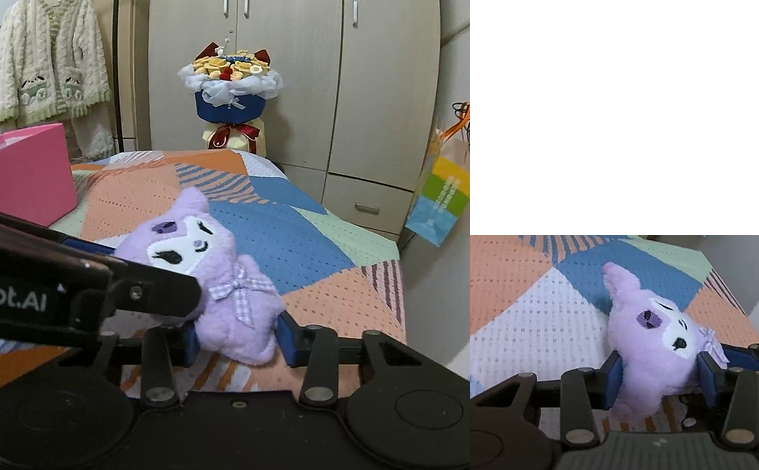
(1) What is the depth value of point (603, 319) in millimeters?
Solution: 238 millimetres.
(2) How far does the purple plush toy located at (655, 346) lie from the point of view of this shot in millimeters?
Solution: 141 millimetres.
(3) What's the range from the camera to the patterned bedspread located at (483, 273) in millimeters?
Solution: 226 millimetres.
